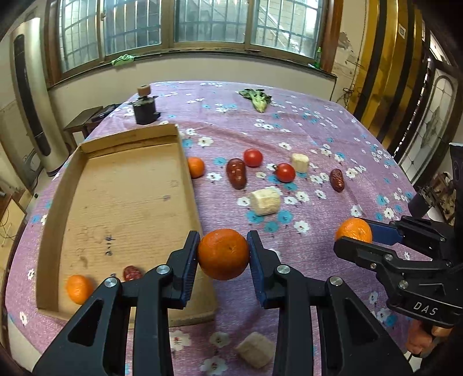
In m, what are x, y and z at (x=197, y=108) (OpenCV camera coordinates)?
(-0.069, -0.220, 0.447)

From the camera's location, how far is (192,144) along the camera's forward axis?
0.327 meters

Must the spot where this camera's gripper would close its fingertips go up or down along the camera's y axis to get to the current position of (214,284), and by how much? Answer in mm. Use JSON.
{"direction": "down", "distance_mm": 62}

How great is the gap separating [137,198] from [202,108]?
33.0 centimetres

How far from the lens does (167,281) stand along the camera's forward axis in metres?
0.075

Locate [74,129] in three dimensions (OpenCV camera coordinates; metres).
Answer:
(-1.208, -0.488, 1.017)

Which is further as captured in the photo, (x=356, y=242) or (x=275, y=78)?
(x=275, y=78)

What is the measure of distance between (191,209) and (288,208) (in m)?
0.130

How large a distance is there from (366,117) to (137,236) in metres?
1.688

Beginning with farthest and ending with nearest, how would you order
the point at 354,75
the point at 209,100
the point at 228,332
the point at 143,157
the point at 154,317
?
the point at 354,75, the point at 209,100, the point at 143,157, the point at 228,332, the point at 154,317

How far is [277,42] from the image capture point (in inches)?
43.07

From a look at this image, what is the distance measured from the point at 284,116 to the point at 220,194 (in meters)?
0.343

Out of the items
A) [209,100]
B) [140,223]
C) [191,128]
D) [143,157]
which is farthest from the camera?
[209,100]

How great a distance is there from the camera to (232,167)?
253mm

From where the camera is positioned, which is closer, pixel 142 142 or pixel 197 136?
pixel 142 142

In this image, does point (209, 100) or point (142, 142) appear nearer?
point (142, 142)

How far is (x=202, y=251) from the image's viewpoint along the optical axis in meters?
0.104

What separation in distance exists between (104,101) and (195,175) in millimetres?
1613

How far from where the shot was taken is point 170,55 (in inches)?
40.12

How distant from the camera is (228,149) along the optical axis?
0.321 m

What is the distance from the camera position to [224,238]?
105 millimetres

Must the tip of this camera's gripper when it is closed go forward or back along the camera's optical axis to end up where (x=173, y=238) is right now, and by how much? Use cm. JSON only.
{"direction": "forward", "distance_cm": 6.5}

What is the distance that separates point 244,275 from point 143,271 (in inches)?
4.25

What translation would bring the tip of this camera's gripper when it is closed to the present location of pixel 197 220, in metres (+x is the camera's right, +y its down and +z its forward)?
(-0.025, -0.004, 0.046)

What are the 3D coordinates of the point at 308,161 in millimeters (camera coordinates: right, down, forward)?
(148, -49, 282)

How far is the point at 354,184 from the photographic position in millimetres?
285

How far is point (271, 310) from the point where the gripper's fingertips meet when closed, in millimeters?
101
